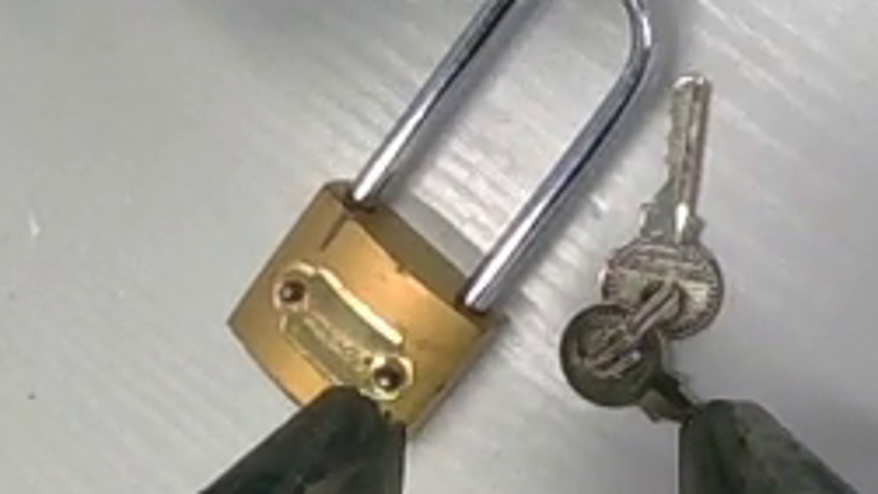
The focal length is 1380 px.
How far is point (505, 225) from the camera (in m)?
0.19
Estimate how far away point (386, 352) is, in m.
0.18
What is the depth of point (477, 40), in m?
0.18
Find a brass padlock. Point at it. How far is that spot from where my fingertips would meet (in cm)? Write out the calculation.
Where the fingertips would meet: pixel (534, 421), depth ≈ 14.9 cm
Brass padlock: pixel (362, 310), depth ≈ 18.3 cm
Ahead = object depth - fingertip depth = 18.3 - 14.9 = 3.4 cm
Right of the fingertips ≈ -2.4 cm
Down from the fingertips ≈ -1.0 cm
Distance = √(ahead² + right² + down²) = √(3.4² + (-2.4)² + (-1.0)²) = 4.3 cm
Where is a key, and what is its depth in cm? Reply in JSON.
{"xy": [673, 257], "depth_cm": 17.9}
